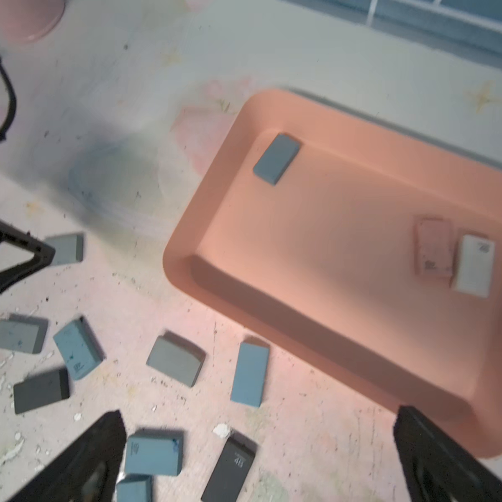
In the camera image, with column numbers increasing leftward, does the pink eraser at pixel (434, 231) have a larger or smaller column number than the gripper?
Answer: smaller
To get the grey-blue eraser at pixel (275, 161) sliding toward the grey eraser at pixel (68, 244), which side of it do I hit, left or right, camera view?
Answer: right
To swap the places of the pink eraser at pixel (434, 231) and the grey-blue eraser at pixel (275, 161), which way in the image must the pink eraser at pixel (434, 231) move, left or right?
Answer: left
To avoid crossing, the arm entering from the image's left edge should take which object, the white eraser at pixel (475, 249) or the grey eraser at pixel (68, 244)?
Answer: the grey eraser
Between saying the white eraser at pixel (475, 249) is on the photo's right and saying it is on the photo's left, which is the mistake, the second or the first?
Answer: the second
